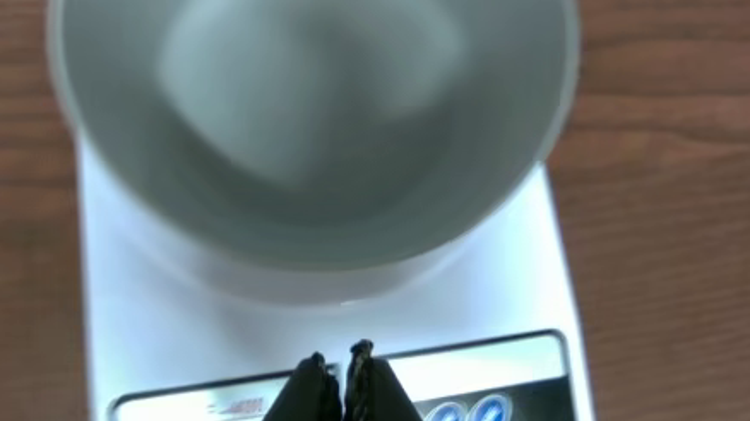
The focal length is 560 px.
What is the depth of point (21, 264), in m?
0.189
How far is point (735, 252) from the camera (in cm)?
21.0
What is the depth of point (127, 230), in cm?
16.8
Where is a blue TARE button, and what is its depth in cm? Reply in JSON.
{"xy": [490, 415], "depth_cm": 17.3}
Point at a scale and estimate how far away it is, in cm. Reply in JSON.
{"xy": [206, 324], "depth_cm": 16.8}
